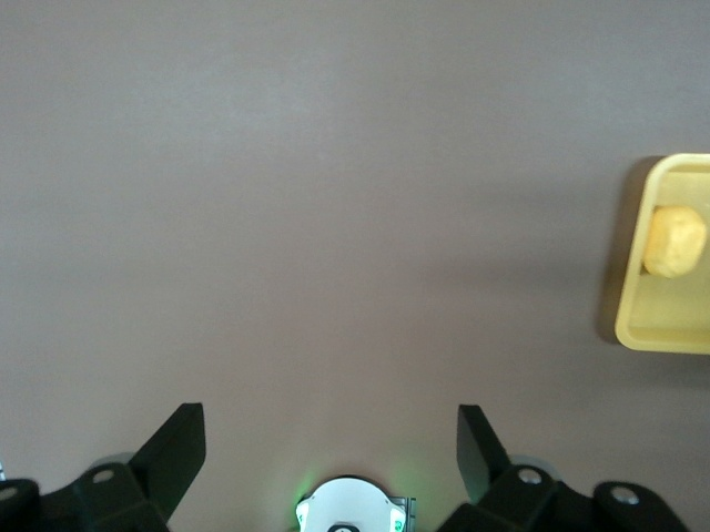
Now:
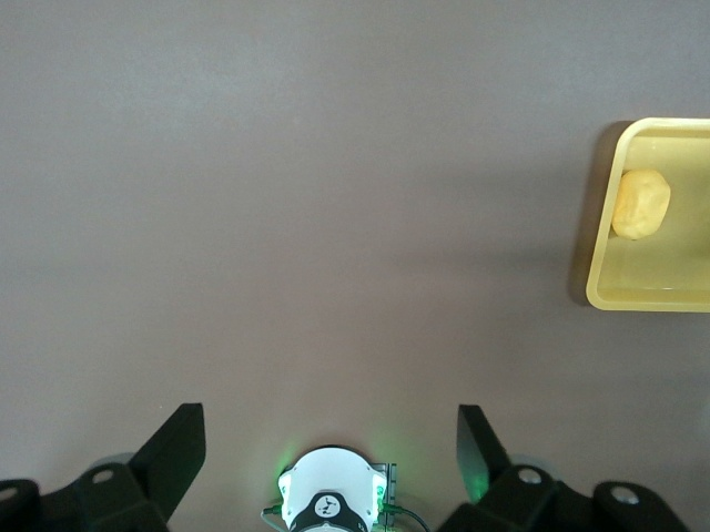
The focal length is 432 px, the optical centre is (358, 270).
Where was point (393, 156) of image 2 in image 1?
[416, 190]
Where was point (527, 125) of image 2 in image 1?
[552, 160]
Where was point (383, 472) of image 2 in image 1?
[402, 506]
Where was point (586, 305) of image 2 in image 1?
[615, 343]
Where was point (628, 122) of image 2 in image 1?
[659, 157]
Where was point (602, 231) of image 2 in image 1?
[633, 267]
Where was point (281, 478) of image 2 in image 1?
[298, 506]
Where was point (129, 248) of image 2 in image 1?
[160, 274]
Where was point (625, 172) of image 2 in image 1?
[656, 208]
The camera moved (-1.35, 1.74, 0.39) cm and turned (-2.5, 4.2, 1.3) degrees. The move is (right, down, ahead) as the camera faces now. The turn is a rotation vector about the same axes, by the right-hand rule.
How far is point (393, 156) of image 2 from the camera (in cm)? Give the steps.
Same point in image 1: (416, 190)
Lens distortion: small
Without the rotation = (416, 190) rotated by (2.5, -4.2, -1.3) degrees = (382, 170)
Parallax in y = 170 - 156 = 14 px
Pixels from centre = 170 - 270 = -100 px
Depth = (focal length · move down - pixels from centre · move ahead) / parallax = (432 · 1.74 - (-100) · 0.39) / 14 = (751.68 - (-39)) / 14 = 790.68 / 14 = 56.5 cm
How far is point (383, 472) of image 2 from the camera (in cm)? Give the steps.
Same point in image 1: (402, 506)
Lens distortion: small
Without the rotation = (402, 506) rotated by (2.5, -4.2, -1.3) degrees = (375, 480)
Parallax in x = 375 - 383 = -8 px, too small to triangulate
Depth ≈ 72.6 cm
